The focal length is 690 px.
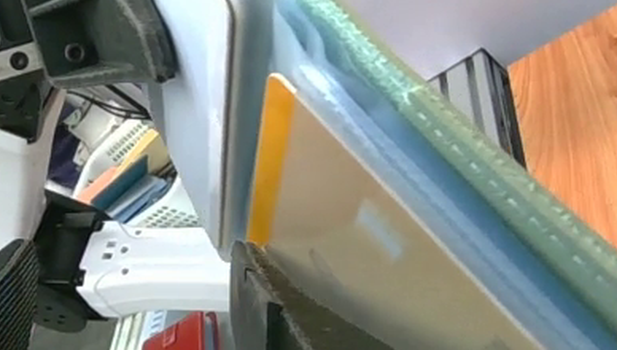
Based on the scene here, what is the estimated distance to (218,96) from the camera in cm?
12.3

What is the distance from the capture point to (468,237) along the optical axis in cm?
8.6

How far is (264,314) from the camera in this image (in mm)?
103

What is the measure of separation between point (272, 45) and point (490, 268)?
44 millimetres

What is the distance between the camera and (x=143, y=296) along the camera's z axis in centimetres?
49.3

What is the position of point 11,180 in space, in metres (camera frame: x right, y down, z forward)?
(-0.188, 0.004, 0.408)

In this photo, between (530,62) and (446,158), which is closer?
(446,158)

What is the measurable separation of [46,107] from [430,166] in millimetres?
310

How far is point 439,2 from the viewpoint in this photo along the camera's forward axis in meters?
0.674

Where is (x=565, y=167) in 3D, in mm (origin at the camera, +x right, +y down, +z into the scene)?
(186, -5, 563)

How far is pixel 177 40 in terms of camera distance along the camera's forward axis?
13.9cm

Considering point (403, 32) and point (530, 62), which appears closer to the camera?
point (530, 62)

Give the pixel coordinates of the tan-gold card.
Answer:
(382, 252)

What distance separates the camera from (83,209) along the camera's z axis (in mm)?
534

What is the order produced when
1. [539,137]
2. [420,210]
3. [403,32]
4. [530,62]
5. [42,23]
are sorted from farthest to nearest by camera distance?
1. [403,32]
2. [530,62]
3. [539,137]
4. [42,23]
5. [420,210]

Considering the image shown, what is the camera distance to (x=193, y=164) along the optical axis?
0.537 ft

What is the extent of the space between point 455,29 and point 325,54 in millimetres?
628

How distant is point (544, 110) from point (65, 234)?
15.84 inches
